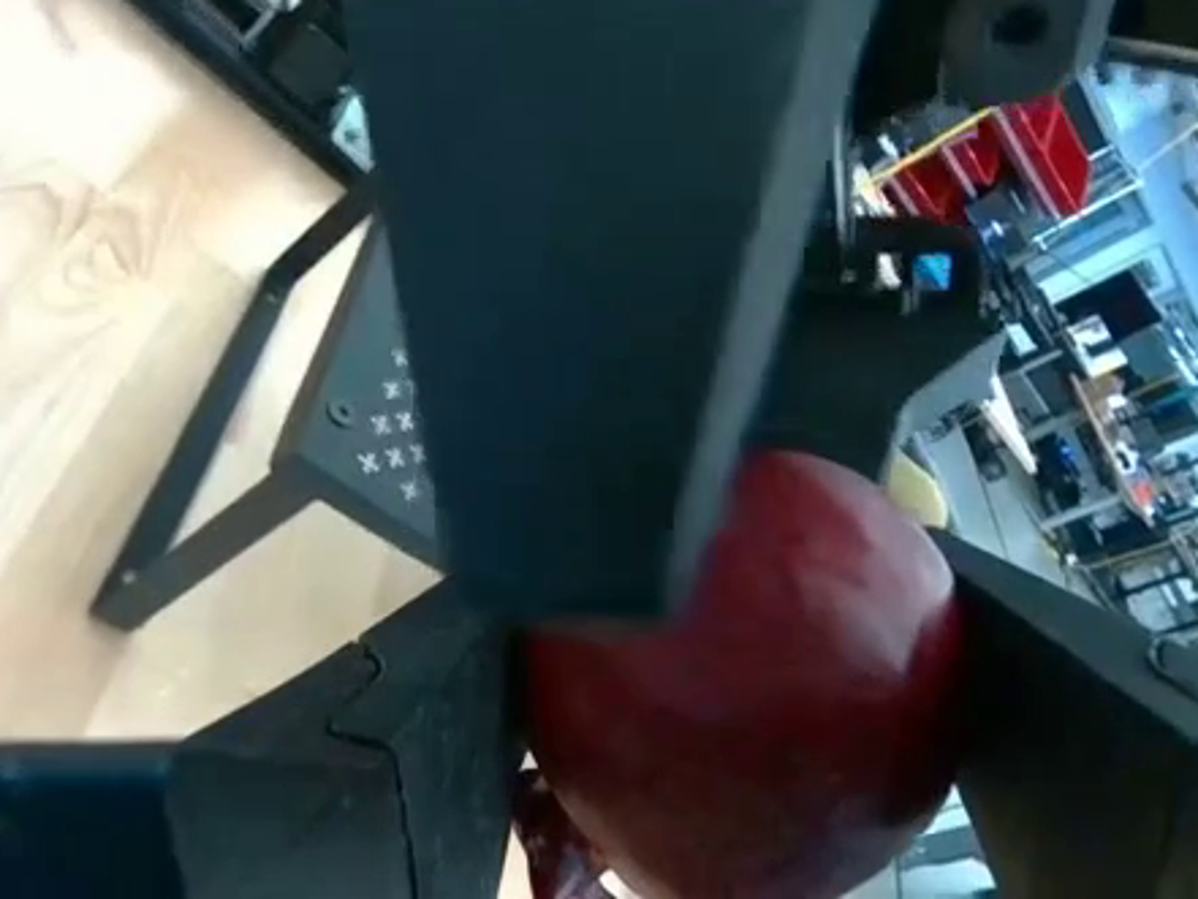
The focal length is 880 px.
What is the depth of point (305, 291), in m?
0.464
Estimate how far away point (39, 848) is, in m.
0.036
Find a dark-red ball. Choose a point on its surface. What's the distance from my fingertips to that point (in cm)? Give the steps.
Where the fingertips would meet: at (720, 563), depth ~ 10.9 cm
Dark-red ball: at (742, 734), depth ~ 7.4 cm
Forward = object depth - fingertip depth = 7.4 - 10.9 = -3.5 cm
Right of the fingertips ~ -0.1 cm
Down from the fingertips ~ 0.9 cm
Distance = sqrt(forward**2 + right**2 + down**2) = sqrt((-3.5)**2 + (-0.1)**2 + 0.9**2) = 3.6 cm
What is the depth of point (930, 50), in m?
0.114
